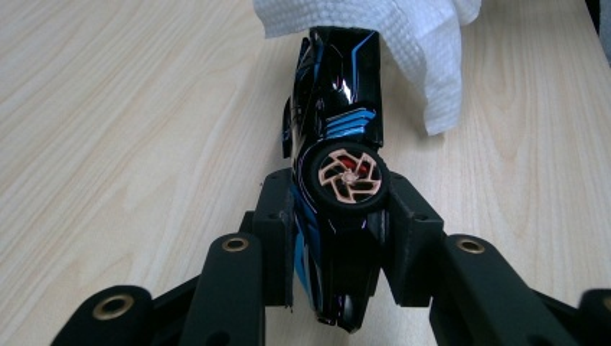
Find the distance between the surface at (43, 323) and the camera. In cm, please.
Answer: 12.5 cm
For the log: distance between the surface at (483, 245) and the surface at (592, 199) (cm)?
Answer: 13.0 cm
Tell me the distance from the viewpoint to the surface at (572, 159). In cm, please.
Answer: 16.2 cm
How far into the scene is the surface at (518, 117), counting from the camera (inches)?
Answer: 7.0 in
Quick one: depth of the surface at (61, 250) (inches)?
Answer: 5.6 in
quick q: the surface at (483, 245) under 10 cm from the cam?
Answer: Yes
